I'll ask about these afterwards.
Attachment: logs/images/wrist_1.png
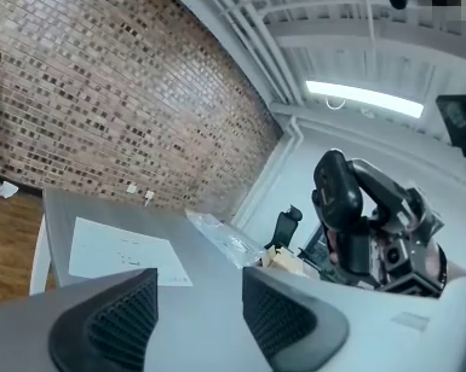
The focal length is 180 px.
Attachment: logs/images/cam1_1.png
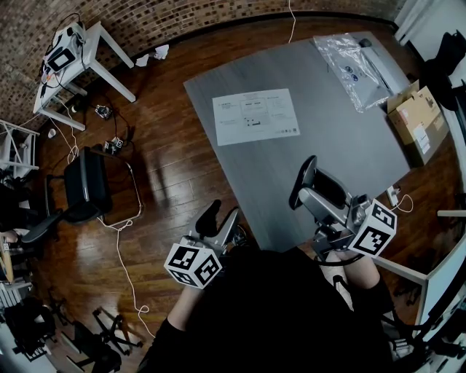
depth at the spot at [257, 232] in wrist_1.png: 3.13 metres
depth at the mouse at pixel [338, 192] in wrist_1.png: 0.18 metres
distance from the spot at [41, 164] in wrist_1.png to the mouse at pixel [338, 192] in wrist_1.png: 1.98 metres
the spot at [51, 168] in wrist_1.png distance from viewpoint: 1.15 metres
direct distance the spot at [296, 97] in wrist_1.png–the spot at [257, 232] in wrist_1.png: 2.26 metres
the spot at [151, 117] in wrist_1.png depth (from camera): 1.68 metres
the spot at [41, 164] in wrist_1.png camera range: 1.07 metres
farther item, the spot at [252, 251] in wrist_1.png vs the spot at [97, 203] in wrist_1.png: the spot at [252, 251] in wrist_1.png
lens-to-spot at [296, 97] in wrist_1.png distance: 2.58 metres
